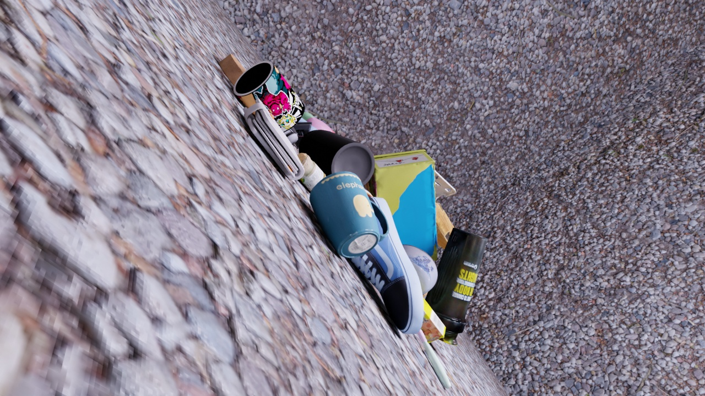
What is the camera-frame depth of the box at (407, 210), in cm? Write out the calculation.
Edges: (423, 149), (425, 252)
Physical size across the view ~ 20.3 cm
Size in pixels = sqrt((425 - 423)**2 + (252 - 149)**2) = 103 px
Focal length ~ 510 px
Distance = focal length * physical size / size in pixels = 510 * 20.3 / 103 = 100.5 cm
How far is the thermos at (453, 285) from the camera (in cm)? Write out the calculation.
Edges: (470, 232), (441, 340)
Physical size across the view ~ 22.0 cm
Size in pixels = sqrt((470 - 441)**2 + (340 - 232)**2) = 112 px
Distance = focal length * physical size / size in pixels = 510 * 22.0 / 112 = 100.2 cm
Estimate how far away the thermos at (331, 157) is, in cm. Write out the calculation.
Edges: (299, 142), (373, 171)
Physical size across the view ~ 15.4 cm
Size in pixels = sqrt((373 - 299)**2 + (171 - 142)**2) = 79 px
Distance = focal length * physical size / size in pixels = 510 * 15.4 / 79 = 99.4 cm
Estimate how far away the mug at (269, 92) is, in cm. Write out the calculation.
Edges: (243, 72), (302, 115)
Physical size across the view ~ 12.9 cm
Size in pixels = sqrt((302 - 243)**2 + (115 - 72)**2) = 73 px
Distance = focal length * physical size / size in pixels = 510 * 12.9 / 73 = 90.1 cm
